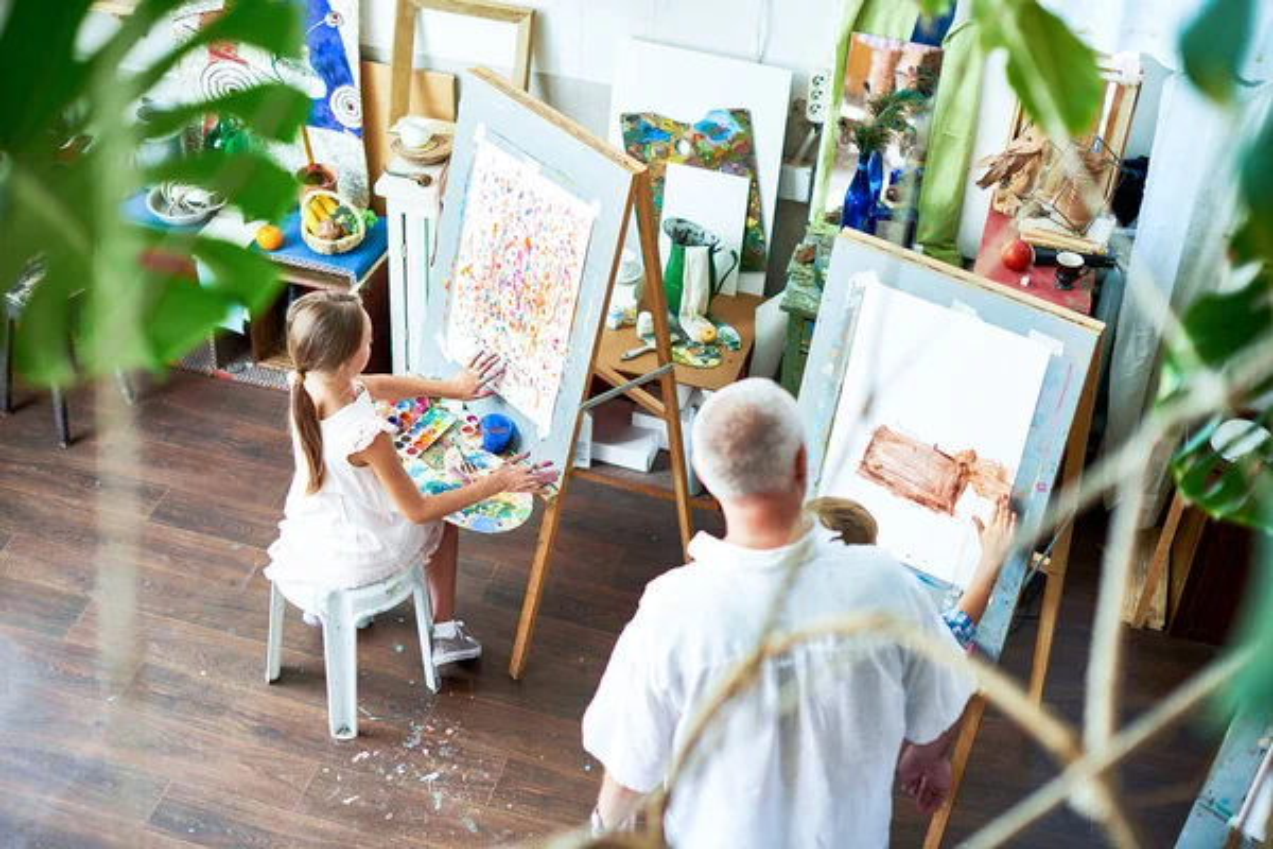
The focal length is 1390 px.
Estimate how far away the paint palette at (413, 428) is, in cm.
302.3
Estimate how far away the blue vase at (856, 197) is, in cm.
328.3
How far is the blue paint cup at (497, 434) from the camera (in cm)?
297.3
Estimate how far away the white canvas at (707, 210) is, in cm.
360.0
